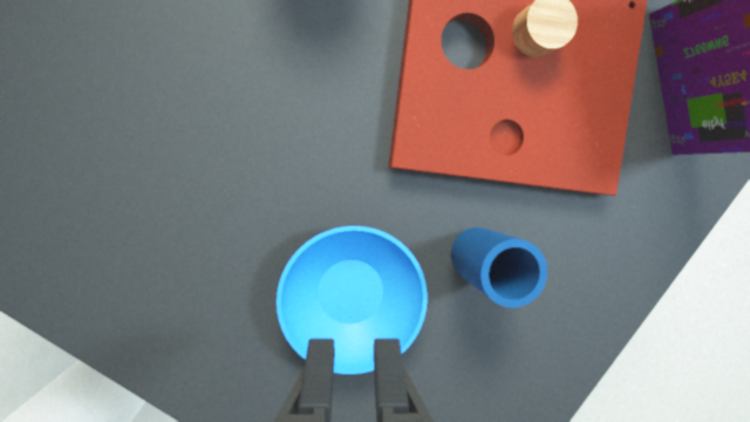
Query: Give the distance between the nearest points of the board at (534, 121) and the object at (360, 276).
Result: around 1.4 inches
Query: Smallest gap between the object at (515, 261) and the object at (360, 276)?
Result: around 0.8 inches
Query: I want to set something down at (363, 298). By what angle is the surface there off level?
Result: around 0°
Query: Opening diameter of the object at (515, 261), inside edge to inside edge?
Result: around 1.0 inches
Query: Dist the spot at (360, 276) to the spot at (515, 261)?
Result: around 3.4 inches
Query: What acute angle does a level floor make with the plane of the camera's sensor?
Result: around 9°
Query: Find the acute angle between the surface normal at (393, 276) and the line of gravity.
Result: around 38°
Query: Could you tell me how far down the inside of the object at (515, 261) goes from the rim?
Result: around 2.1 inches
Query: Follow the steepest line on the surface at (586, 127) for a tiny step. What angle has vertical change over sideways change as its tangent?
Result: around 0°
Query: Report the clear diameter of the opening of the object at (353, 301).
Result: around 3.0 inches
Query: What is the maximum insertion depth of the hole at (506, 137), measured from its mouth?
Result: around 0.2 inches
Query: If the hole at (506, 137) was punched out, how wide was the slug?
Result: around 0.8 inches
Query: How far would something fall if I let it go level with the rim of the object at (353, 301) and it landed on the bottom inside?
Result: around 0.7 inches
